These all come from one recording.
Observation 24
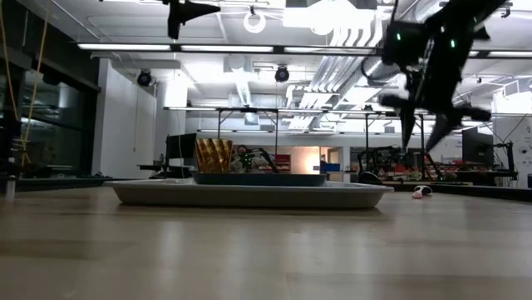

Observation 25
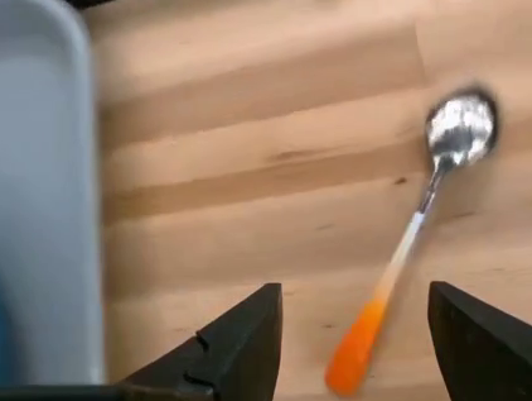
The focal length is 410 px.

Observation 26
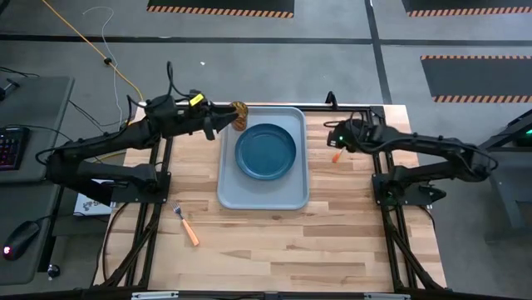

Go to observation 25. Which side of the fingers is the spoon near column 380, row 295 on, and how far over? 1.8 cm to the right, more or less.
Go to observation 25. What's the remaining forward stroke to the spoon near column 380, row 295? The spoon near column 380, row 295 is 8.2 cm ahead.
